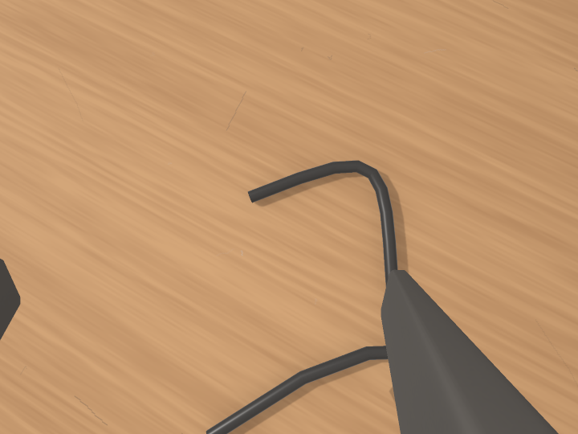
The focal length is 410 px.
The camera is separated from the spot at pixel <444, 71> by 0.21 m.
The actual distance between the spot at pixel <184, 153> and the spot at pixel <444, 71> is close to 0.14 m.
The z-distance from the camera to the spot at pixel <184, 153> is 0.21 m.
Measured from the camera, the spot at pixel <265, 345> is 0.19 m away.
